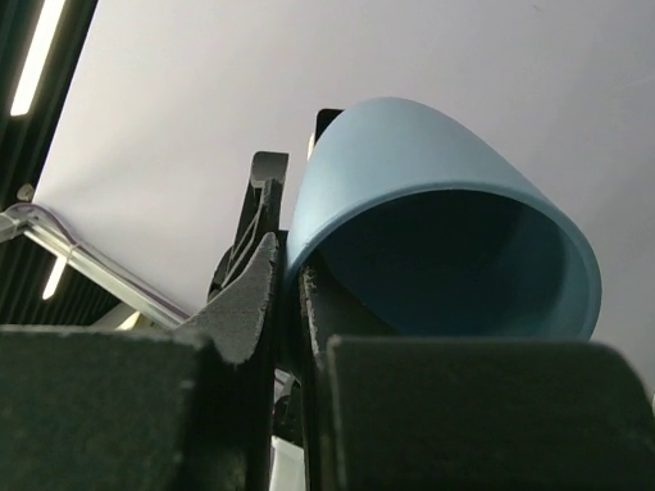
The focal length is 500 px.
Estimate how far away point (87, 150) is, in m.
0.826
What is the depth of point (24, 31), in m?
2.410
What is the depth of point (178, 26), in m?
0.717
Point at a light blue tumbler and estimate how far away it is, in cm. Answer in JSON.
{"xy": [417, 216], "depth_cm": 18.3}
